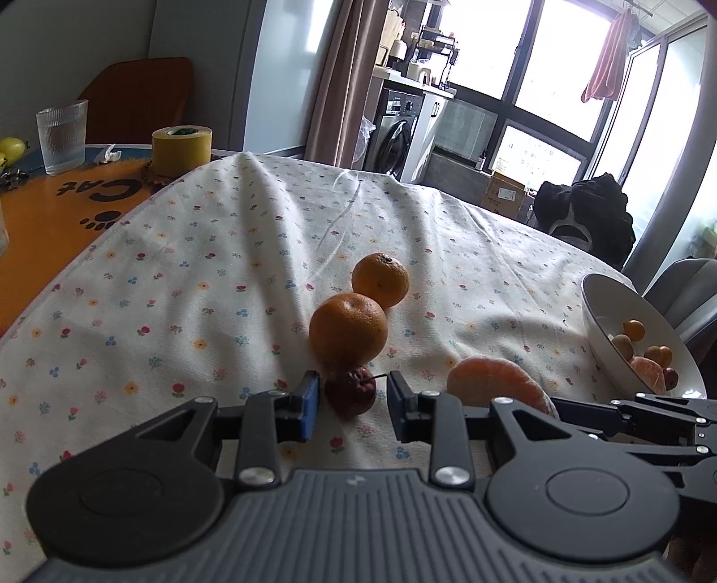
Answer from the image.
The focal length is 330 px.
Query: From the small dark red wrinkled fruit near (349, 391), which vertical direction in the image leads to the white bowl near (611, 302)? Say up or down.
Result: Up
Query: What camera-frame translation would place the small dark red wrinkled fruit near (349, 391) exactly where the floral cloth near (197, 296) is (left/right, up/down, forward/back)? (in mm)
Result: Left: 98 millimetres, up: 45 millimetres, forward: 44 millimetres
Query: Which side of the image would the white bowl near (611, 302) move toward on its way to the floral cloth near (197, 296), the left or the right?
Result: Left
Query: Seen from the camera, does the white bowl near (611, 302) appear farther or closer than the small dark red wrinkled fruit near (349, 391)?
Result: Farther
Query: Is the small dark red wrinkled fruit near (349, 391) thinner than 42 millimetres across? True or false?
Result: True
